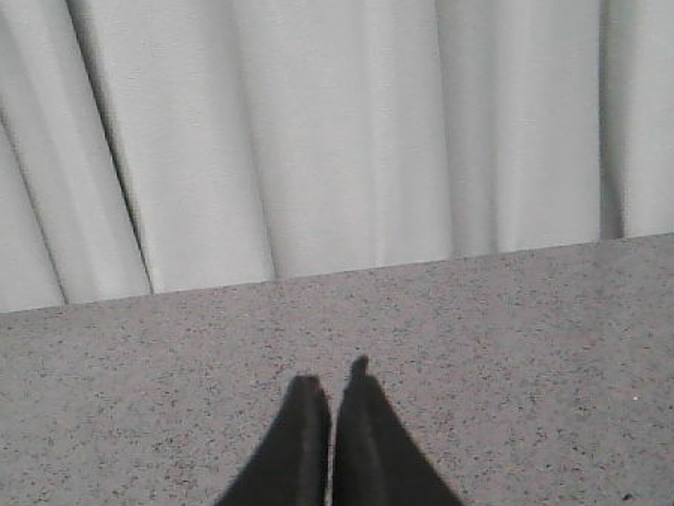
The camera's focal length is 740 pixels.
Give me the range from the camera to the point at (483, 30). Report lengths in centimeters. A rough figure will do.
58
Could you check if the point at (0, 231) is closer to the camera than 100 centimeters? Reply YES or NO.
YES.
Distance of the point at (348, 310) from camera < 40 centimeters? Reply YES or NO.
NO.
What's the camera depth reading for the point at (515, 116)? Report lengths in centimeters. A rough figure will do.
59
